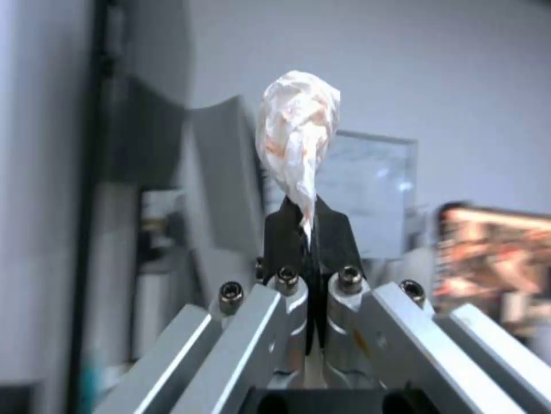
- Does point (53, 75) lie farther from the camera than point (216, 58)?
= no
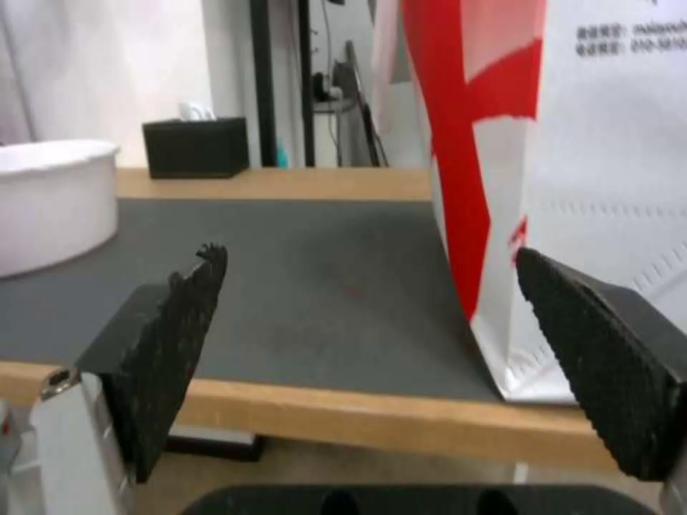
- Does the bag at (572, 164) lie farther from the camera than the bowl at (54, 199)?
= no
